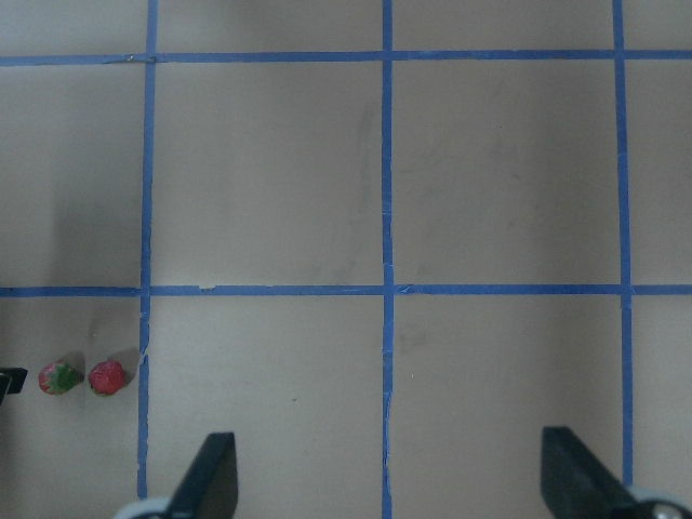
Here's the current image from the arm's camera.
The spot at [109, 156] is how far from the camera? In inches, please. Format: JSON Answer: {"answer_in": 19.9}
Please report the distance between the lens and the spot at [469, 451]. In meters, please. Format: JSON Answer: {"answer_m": 0.492}
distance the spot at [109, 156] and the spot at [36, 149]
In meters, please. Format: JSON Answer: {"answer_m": 0.076}
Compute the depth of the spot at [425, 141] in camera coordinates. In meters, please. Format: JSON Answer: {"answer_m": 0.504}
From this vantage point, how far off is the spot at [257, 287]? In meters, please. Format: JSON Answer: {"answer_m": 0.500}
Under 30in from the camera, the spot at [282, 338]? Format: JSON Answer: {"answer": true}
